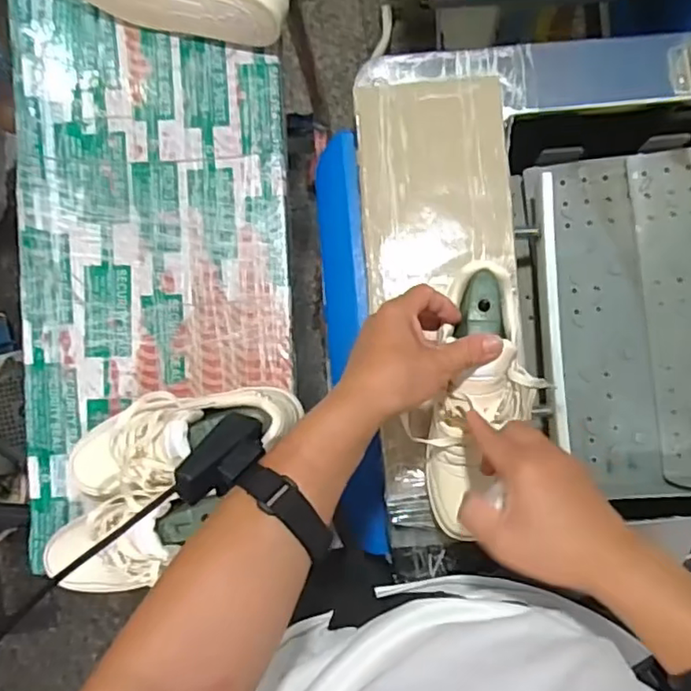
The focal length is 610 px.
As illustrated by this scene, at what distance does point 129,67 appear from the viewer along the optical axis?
783mm

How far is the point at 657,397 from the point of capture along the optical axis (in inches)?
26.18

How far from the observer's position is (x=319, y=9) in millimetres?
1505

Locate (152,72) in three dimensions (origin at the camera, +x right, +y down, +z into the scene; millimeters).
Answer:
(-222, -315, 782)

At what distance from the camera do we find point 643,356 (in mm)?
672

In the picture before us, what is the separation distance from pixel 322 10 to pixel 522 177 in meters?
1.00

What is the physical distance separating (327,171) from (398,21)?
2.767ft

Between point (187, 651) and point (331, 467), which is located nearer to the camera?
point (187, 651)

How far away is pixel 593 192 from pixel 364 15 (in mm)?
1023

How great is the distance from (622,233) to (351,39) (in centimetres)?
102.7

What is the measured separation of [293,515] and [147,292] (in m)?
0.45

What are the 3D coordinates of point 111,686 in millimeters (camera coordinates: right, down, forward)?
(-122, 179, 315)

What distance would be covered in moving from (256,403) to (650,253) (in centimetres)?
47.3

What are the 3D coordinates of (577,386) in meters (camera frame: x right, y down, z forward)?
(0.271, 0.049, 0.681)

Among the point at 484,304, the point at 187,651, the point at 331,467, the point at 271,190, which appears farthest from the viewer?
the point at 271,190

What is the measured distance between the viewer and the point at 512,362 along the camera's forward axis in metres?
0.52

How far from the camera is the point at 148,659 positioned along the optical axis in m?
0.32

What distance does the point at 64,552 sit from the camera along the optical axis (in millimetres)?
679

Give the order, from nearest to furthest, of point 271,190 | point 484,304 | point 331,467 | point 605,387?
point 331,467 < point 484,304 < point 605,387 < point 271,190

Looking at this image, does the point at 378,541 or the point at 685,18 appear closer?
the point at 378,541

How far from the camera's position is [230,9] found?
0.71 m

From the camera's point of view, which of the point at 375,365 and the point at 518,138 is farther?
the point at 518,138

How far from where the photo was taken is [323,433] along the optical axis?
1.417ft
